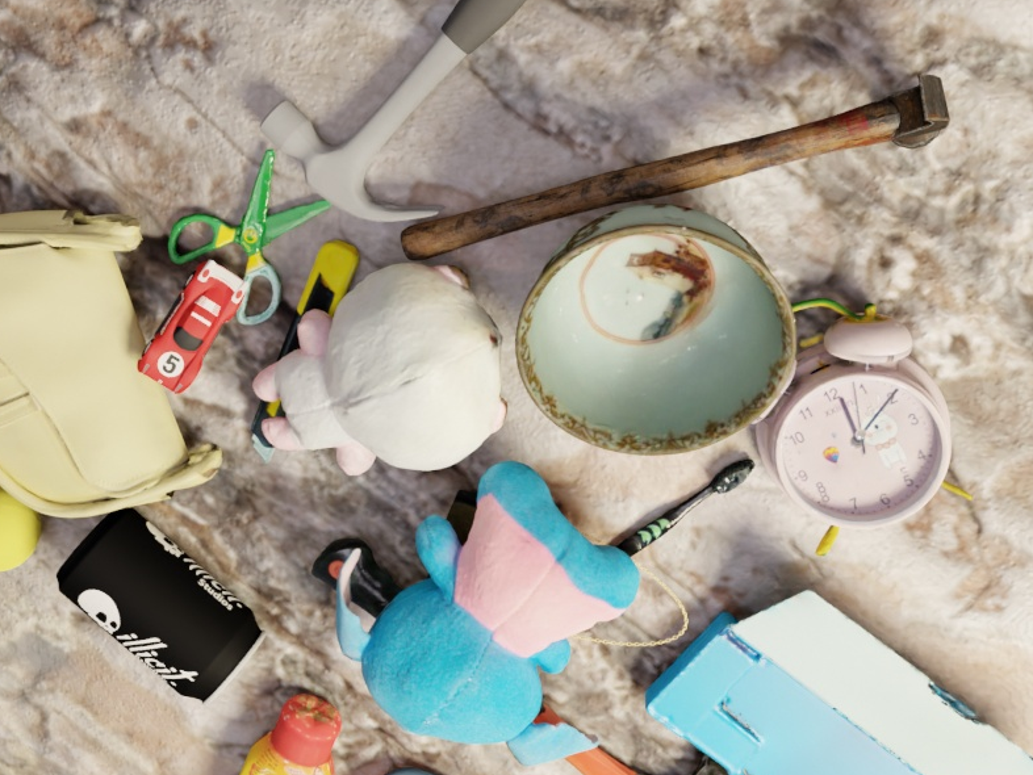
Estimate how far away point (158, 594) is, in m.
0.854
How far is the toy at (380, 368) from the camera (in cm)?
80.1
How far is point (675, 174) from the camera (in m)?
0.711
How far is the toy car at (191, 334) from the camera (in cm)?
82.6
